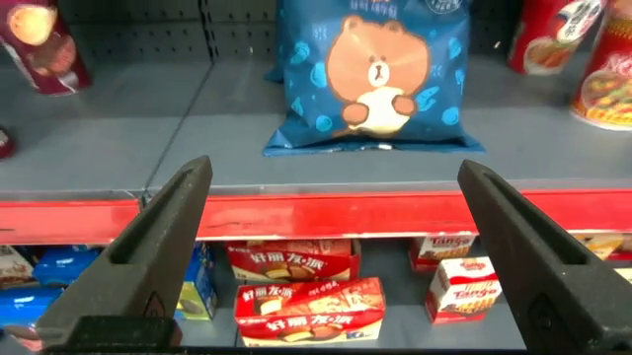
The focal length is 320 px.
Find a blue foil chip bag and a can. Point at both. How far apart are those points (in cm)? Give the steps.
Blue foil chip bag: pixel (373, 59), depth: about 29.3 cm
Can: pixel (556, 23), depth: about 40.2 cm
Gap across the image: about 26.3 cm
Depth gap = 40.2 - 29.3 = 10.9 cm
Straight-line distance = sqrt(gap across the image^2 + depth gap^2) = sqrt(26.3^2 + 10.9^2) = 28.5 cm
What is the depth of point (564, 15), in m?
0.393
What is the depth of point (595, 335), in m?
0.064
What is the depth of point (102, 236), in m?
0.292
